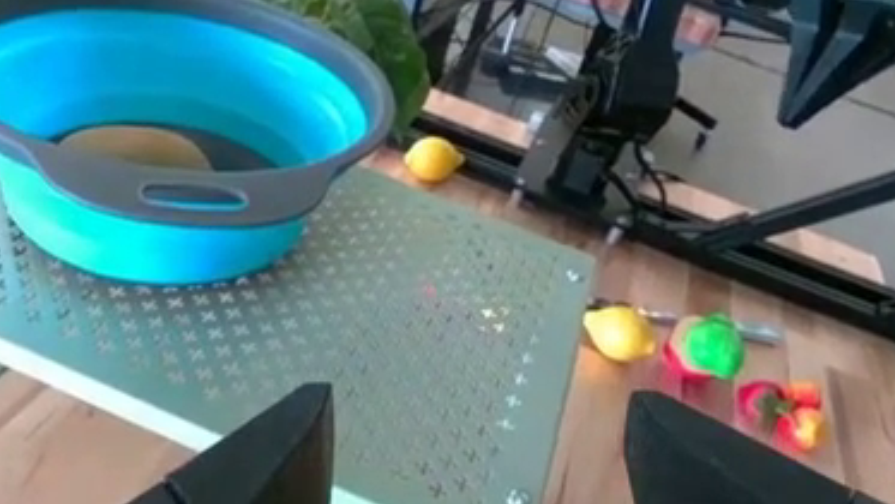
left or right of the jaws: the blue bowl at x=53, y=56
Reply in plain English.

The blue bowl at x=53, y=56? left.

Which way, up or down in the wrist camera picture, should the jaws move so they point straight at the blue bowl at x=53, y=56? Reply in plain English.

Up in the wrist-cam view.

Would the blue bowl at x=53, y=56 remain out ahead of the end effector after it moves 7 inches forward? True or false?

true

